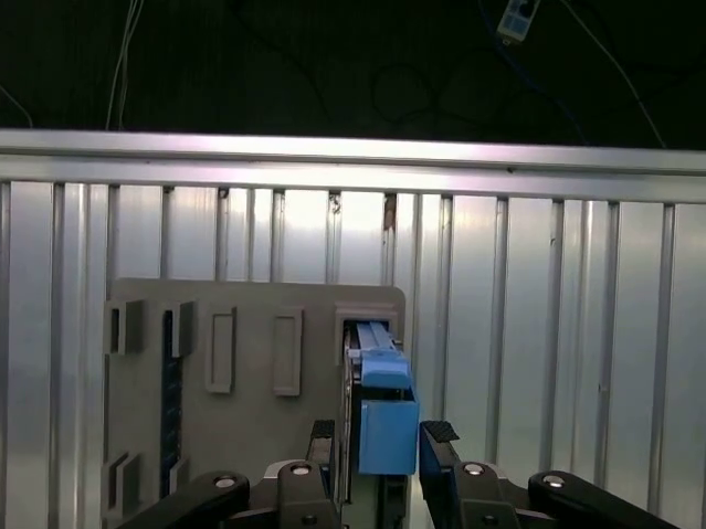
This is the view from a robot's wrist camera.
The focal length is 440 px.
**Find which of point (404, 129) and point (454, 183) lies farther from the camera.
A. point (454, 183) B. point (404, 129)**
B. point (404, 129)

**Relative to the camera, is point (512, 262) nearer than point (579, 30)?
A. Yes B. No**
A. Yes

**Quick check: how far is point (512, 262) from point (404, 129)?
A. 90 centimeters B. 53 centimeters C. 152 centimeters**
A. 90 centimeters

